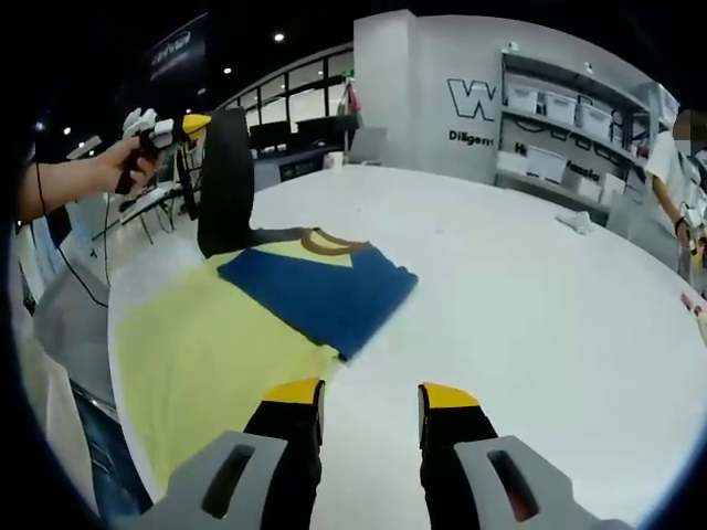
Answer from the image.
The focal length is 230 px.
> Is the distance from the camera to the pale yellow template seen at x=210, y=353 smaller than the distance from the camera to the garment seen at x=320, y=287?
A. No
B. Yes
B
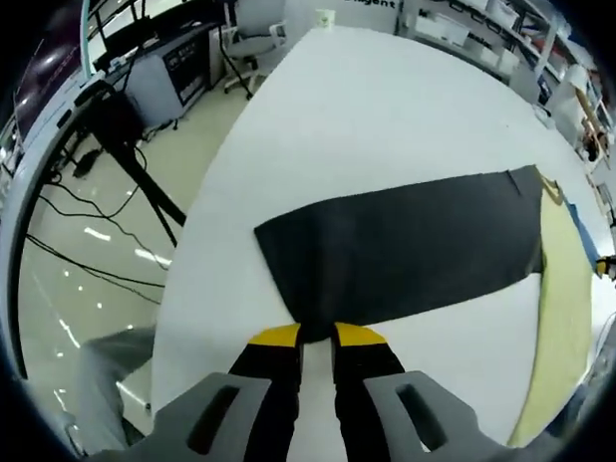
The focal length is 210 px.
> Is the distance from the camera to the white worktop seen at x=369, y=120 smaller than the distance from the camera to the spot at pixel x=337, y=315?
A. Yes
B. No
B
